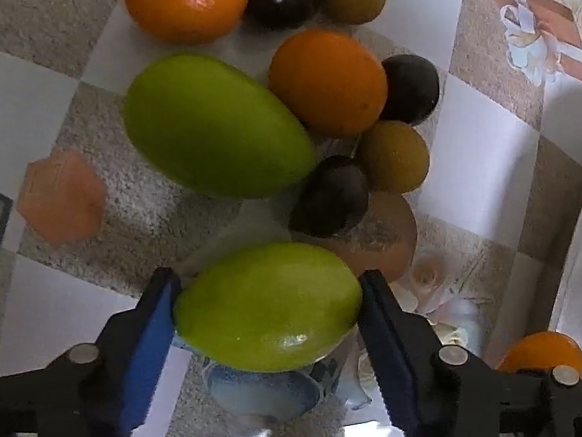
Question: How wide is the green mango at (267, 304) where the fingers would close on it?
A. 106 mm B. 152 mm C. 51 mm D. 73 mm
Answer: C

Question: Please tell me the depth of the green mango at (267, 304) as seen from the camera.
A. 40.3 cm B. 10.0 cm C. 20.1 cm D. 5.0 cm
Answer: B

